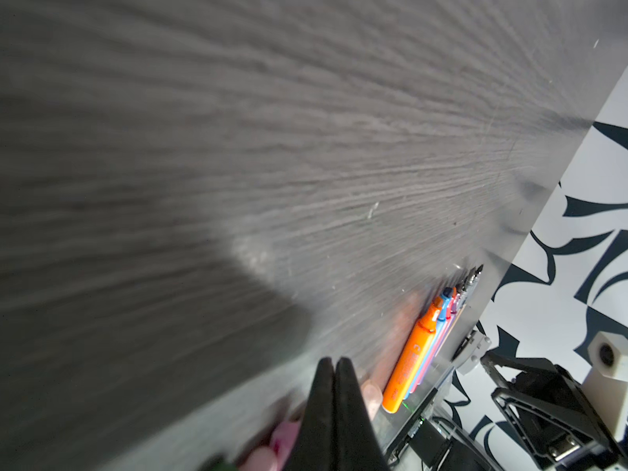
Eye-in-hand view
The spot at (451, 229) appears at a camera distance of 15.5 centimetres.
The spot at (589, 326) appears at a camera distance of 54.9 centimetres.
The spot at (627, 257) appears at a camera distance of 48.4 centimetres.
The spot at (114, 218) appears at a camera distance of 4.1 centimetres.
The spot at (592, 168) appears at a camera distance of 49.9 centimetres.
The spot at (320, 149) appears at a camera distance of 6.0 centimetres.
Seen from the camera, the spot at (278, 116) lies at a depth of 5.0 centimetres.
